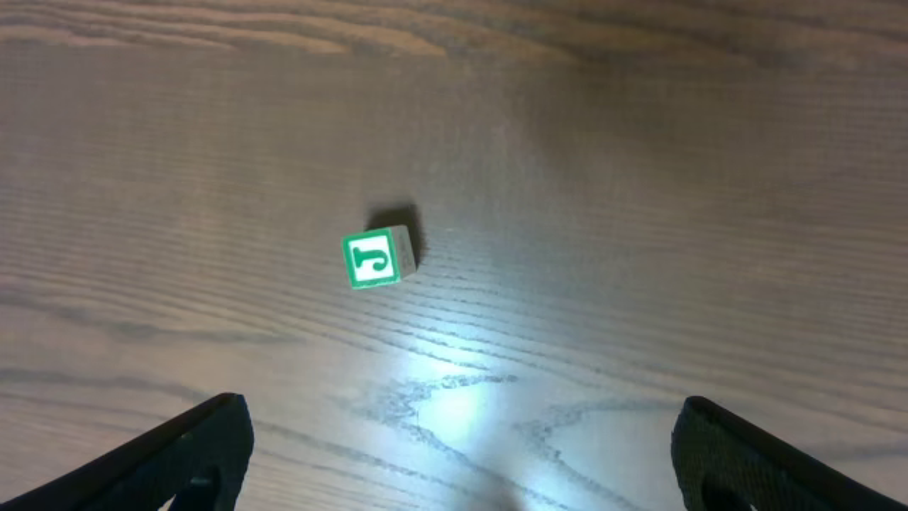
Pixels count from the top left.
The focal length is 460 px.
- Give the along-axis distance from the fingertip plane to the green block.
- 15.2 centimetres
- How far does the green block sit to either side of the jaws?
- Left by 4.2 centimetres
